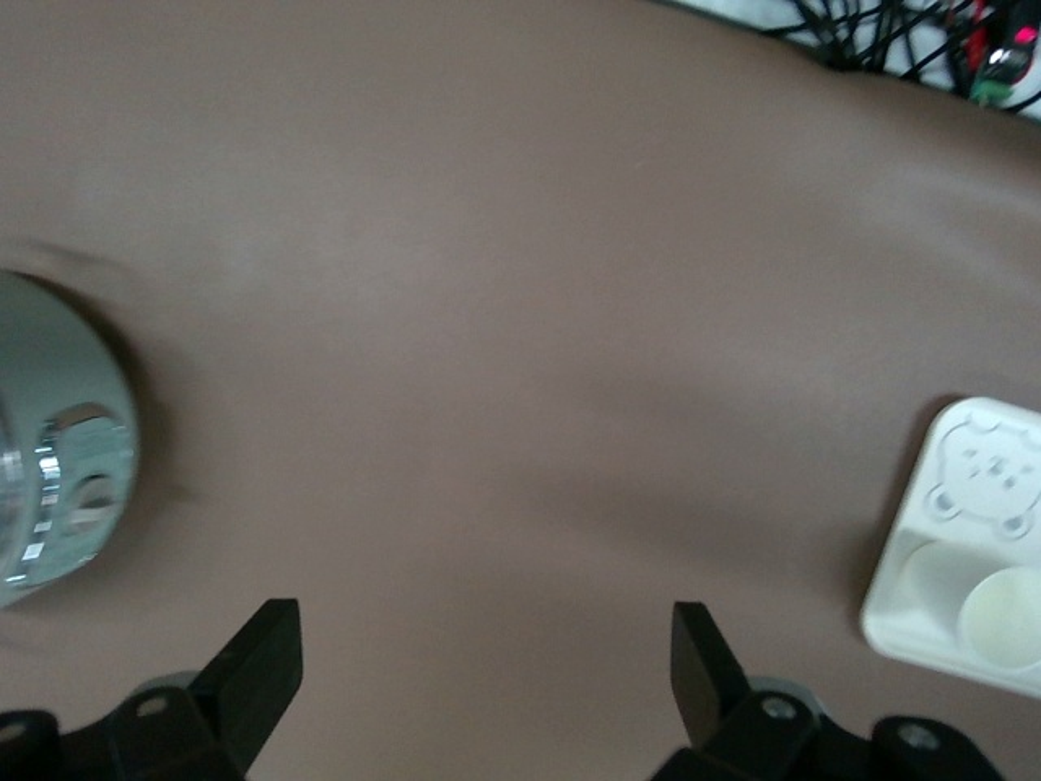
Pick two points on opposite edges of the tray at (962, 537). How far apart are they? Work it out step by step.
Real span ≈ 22.6 cm
Edge pixels: (950, 404), (950, 672)
Span in pixels = 672 − 404 = 268 px
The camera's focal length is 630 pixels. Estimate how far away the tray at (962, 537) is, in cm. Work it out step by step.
Distance = focal length × real span ÷ span in pixels = 630 × 22.6 ÷ 268 = 53.1 cm
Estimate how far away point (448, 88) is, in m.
0.47
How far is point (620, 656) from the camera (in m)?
0.52
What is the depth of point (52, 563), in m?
0.40
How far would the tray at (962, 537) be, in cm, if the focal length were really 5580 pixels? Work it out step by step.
Distance = focal length × real span ÷ span in pixels = 5580 × 22.6 ÷ 268 = 470.6 cm
